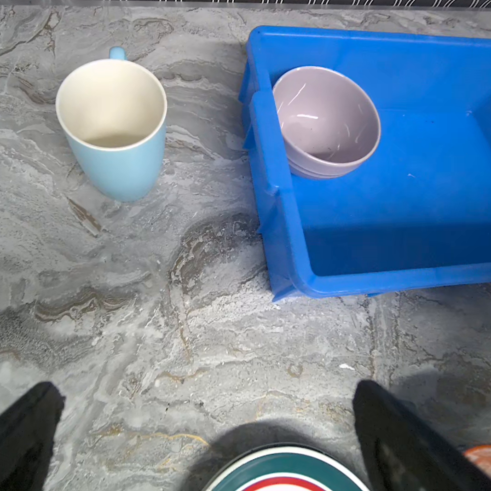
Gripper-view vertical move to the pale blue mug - Up
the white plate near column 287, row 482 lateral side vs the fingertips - Right
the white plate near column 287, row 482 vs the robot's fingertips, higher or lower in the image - Lower
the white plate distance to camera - 23.8 centimeters
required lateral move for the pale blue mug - Left
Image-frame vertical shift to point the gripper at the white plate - Down
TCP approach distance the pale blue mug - 23.0 centimeters
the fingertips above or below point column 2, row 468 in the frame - Above
